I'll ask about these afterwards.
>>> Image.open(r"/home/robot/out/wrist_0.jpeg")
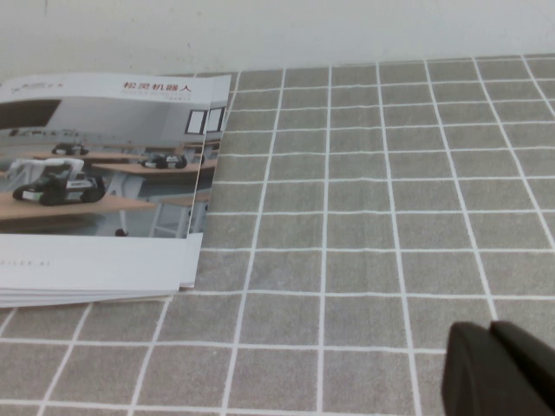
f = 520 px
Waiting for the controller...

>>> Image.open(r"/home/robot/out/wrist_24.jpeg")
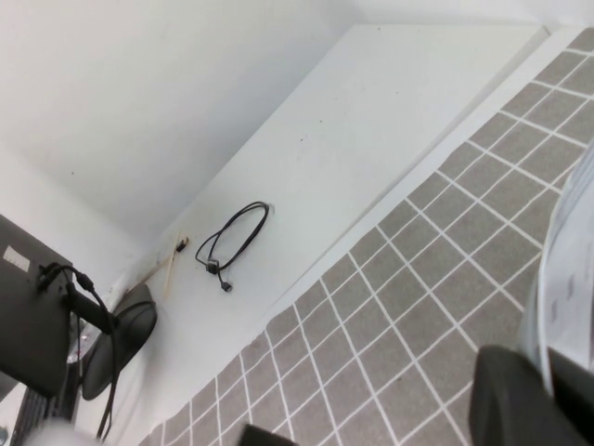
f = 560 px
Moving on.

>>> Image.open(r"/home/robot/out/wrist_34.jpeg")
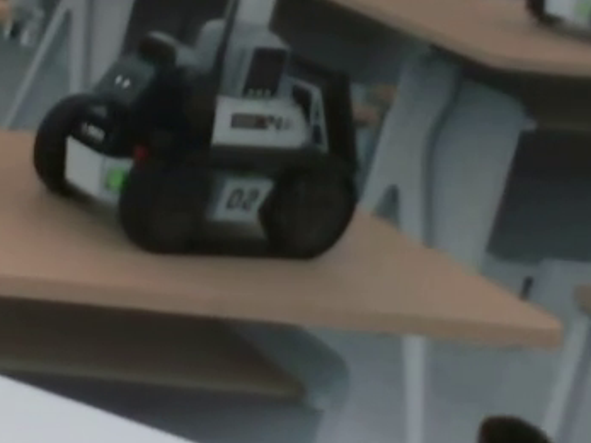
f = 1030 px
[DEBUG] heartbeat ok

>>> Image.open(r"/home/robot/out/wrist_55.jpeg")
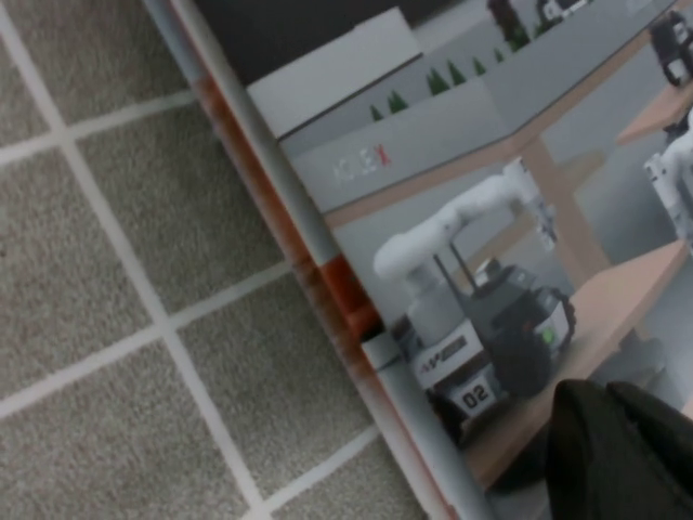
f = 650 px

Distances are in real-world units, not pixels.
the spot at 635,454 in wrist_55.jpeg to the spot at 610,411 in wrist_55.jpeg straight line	1.2cm.
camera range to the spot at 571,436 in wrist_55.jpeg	9.8cm.
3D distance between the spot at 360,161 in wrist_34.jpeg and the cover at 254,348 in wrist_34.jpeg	3.9cm.
